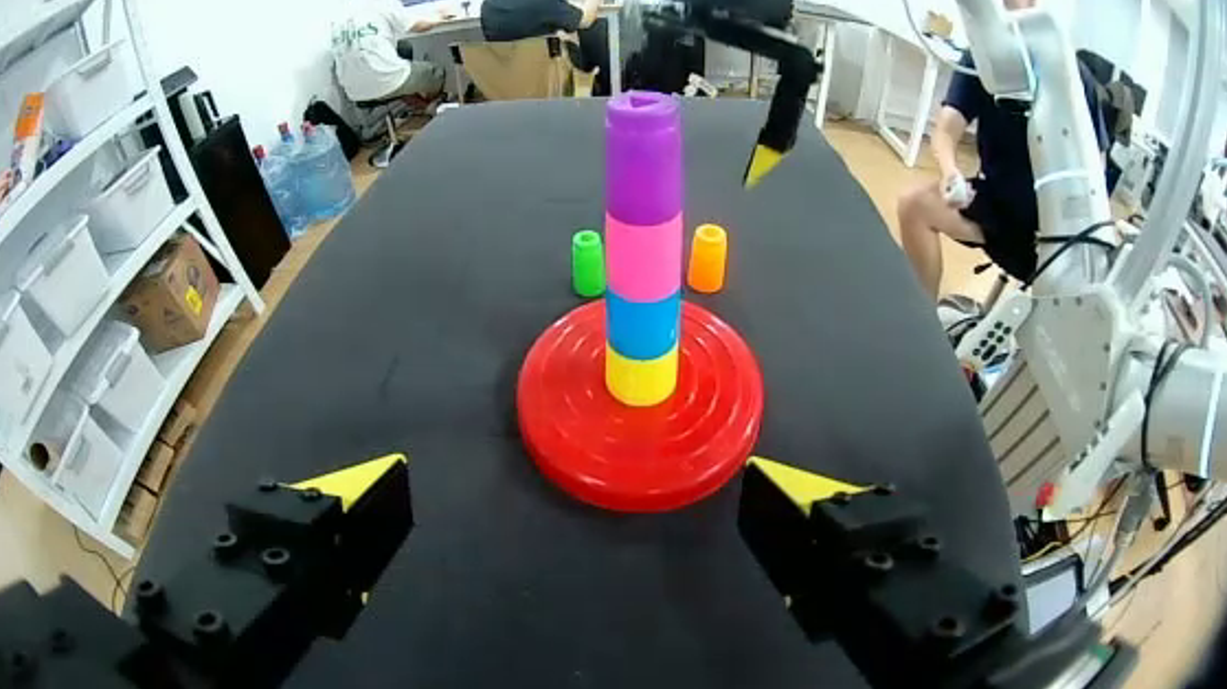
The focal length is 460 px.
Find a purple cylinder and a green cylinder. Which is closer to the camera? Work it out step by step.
Purple cylinder: at (644, 119), depth ≈ 17.9 cm
Green cylinder: at (589, 264), depth ≈ 38.4 cm
Depths: 17.9 < 38.4
Closer: purple cylinder
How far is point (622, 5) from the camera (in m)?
2.168
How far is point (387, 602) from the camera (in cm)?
21.2
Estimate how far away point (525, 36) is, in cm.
165.4
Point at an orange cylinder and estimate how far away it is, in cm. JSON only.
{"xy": [712, 242], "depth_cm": 36.2}
